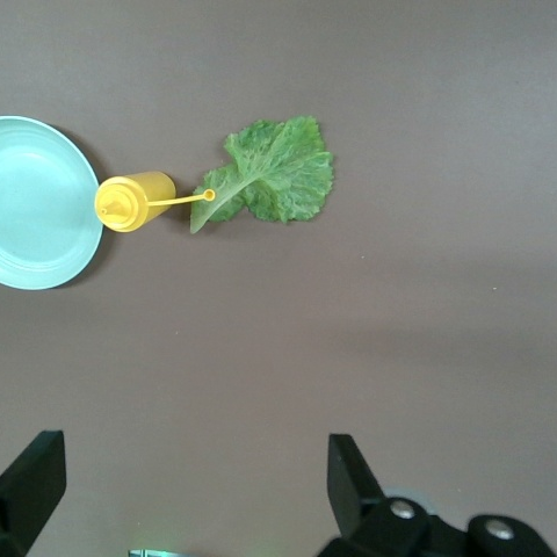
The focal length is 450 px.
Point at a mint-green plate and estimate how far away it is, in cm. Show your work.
Pixel: (16, 185)
Opposite edges: (12, 117), (26, 288)
Apparent size = sqrt((26 - 12)**2 + (288 - 117)**2) = 172 px
Physical size ~ 19.8 cm
Depth = focal length * physical size / apparent size = 450 * 19.8 / 172 = 51.8 cm
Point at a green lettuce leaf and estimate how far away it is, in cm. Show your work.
Pixel: (277, 176)
Opposite edges: (203, 179), (331, 165)
Apparent size = sqrt((331 - 203)**2 + (179 - 165)**2) = 129 px
Physical size ~ 13.9 cm
Depth = focal length * physical size / apparent size = 450 * 13.9 / 129 = 48.5 cm
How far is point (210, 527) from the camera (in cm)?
64.6
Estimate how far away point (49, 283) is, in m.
0.542
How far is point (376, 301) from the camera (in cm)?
53.0
